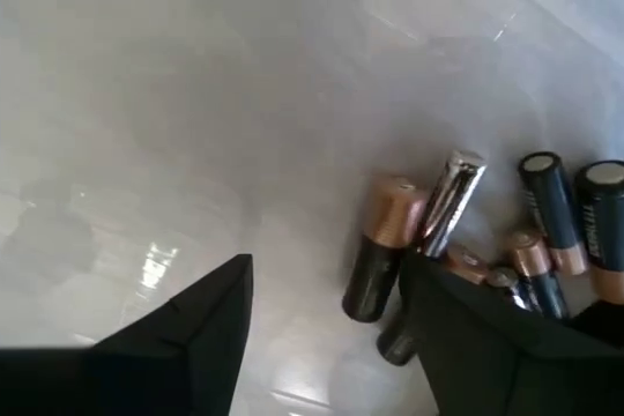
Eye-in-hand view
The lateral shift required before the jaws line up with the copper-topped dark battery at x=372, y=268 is 1.3 centimeters to the right.
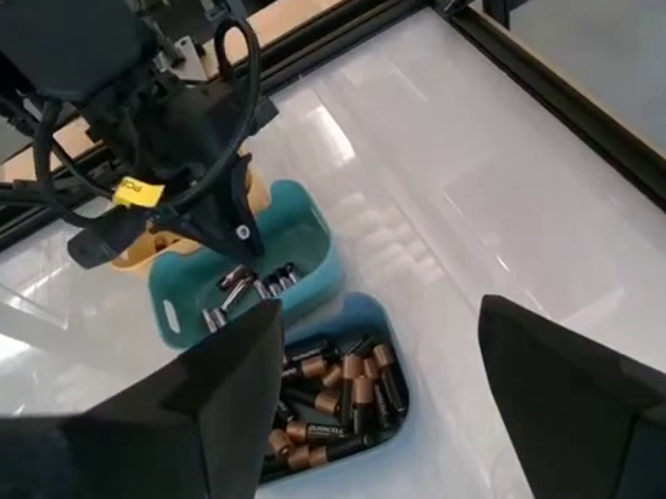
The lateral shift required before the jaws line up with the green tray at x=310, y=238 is 3.4 centimeters to the left.
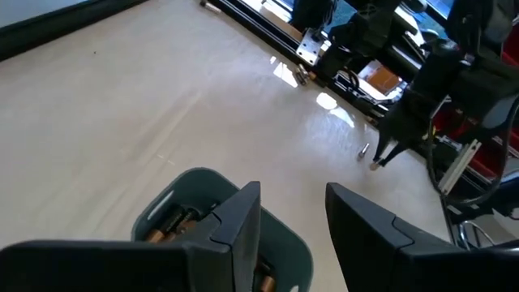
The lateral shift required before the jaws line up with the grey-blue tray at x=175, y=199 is 9.3 centimeters to the left.
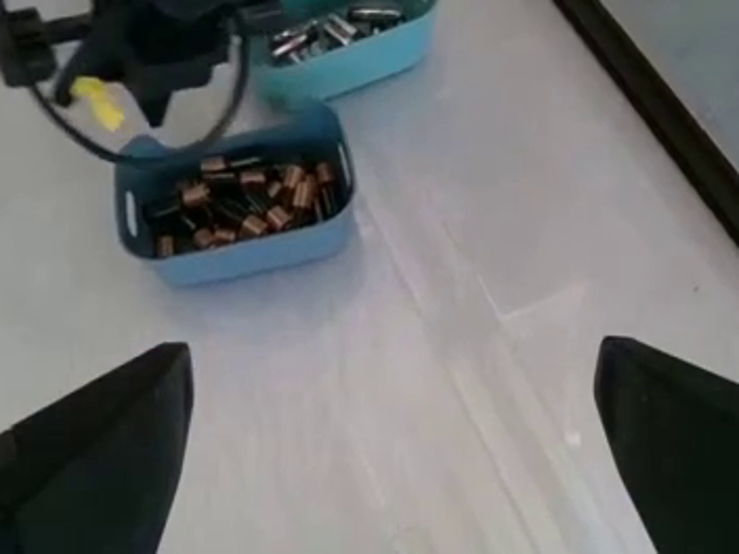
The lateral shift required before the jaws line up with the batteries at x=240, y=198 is 7.4 centimeters to the left.
